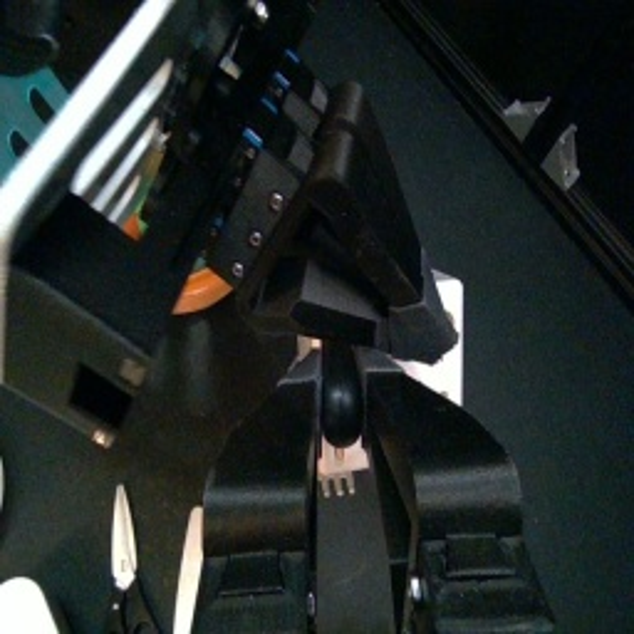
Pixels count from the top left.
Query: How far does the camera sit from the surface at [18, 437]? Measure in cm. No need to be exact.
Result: 29 centimeters
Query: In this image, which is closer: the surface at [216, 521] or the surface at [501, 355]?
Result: the surface at [216, 521]
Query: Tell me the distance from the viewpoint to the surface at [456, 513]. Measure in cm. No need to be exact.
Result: 7 centimeters
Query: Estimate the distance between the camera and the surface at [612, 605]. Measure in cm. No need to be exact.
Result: 27 centimeters
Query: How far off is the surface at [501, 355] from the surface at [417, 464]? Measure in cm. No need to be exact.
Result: 28 centimeters
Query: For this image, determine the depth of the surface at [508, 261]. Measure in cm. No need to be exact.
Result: 35 centimeters
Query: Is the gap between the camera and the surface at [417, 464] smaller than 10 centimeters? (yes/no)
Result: yes
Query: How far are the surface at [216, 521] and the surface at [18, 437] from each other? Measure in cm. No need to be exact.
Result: 30 centimeters
